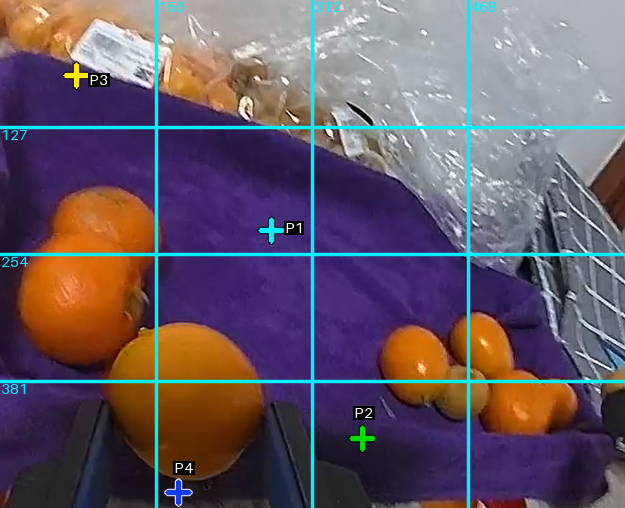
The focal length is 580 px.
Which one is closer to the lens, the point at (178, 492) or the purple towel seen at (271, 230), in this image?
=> The point at (178, 492).
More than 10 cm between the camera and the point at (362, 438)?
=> Yes.
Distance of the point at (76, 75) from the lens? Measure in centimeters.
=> 26.9 cm.
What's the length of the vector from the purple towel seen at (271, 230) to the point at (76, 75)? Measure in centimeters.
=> 13.4 cm.
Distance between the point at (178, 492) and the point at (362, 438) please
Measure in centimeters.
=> 6.1 cm.
